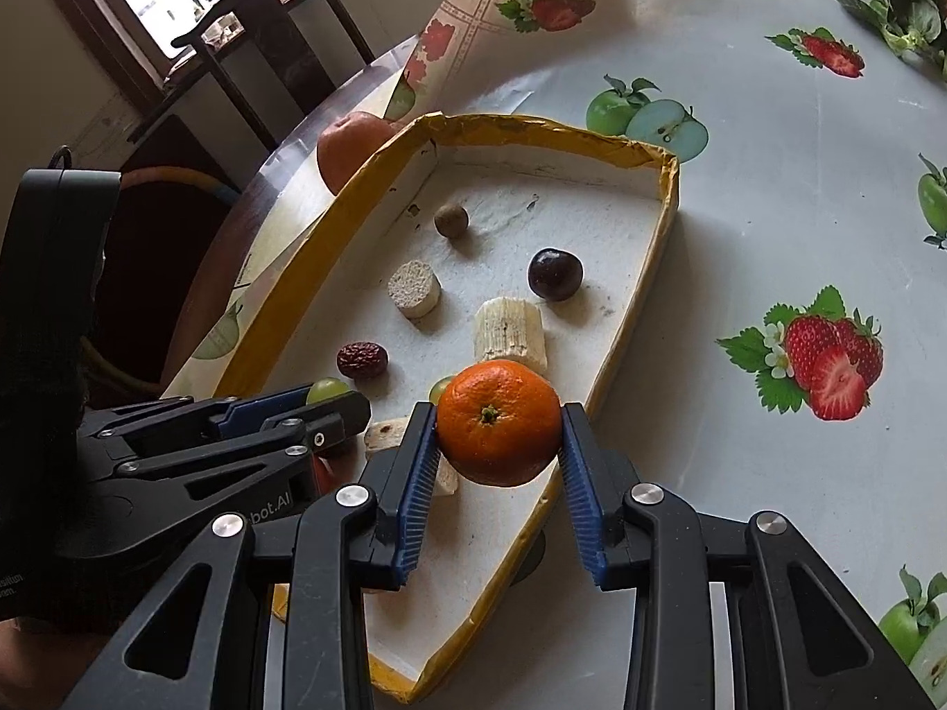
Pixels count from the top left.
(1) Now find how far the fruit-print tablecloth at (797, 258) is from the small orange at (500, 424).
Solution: about 19.7 centimeters
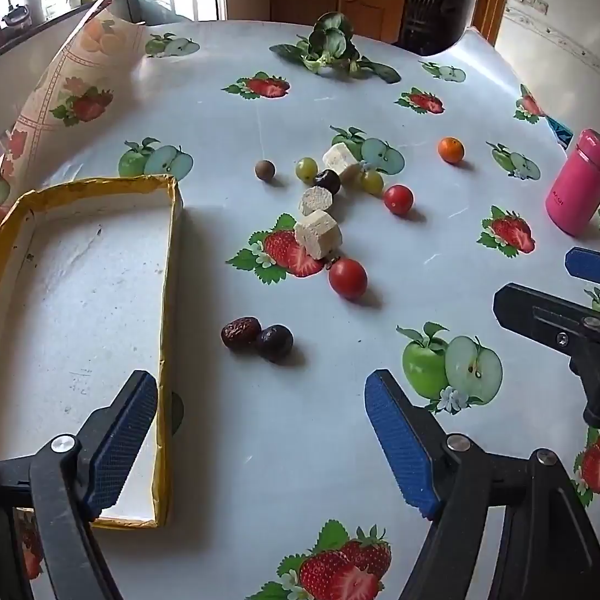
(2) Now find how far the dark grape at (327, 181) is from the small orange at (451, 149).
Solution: about 18.8 centimeters
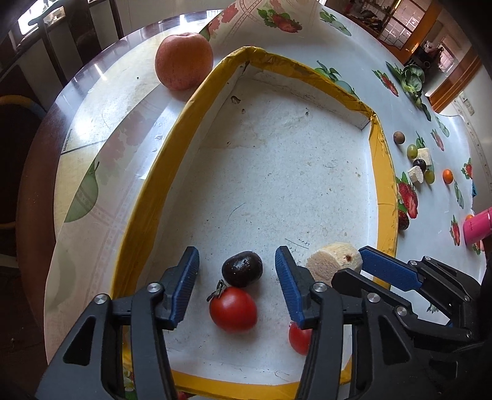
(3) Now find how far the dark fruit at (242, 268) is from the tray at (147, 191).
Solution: about 7.2 centimeters
